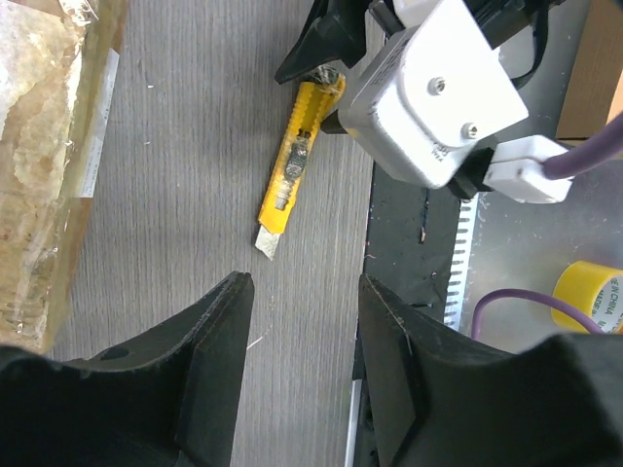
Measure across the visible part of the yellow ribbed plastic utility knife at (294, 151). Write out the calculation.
Physical size ~ 14.1 cm
Edge pixels: (255, 245), (330, 67)
Size in pixels = sqrt((330 - 255)**2 + (245 - 67)**2) = 193 px
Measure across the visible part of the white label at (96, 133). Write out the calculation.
Physical size ~ 7.4 cm
Edge pixels: (85, 196), (112, 49)
Size in pixels = sqrt((112 - 85)**2 + (196 - 49)**2) = 149 px
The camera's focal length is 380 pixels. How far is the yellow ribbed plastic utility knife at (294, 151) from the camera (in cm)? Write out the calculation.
Distance = focal length * physical size / size in pixels = 380 * 14.1 / 193 = 27.8 cm
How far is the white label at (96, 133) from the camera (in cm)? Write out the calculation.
Distance = focal length * physical size / size in pixels = 380 * 7.4 / 149 = 18.9 cm
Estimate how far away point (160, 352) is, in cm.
7.3
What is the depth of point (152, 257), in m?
0.26
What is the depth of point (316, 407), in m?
0.35
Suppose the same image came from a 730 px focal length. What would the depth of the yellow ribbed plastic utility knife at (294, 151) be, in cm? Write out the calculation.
Distance = focal length * physical size / size in pixels = 730 * 14.1 / 193 = 53.3 cm
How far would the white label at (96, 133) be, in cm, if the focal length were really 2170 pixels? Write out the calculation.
Distance = focal length * physical size / size in pixels = 2170 * 7.4 / 149 = 107.8 cm
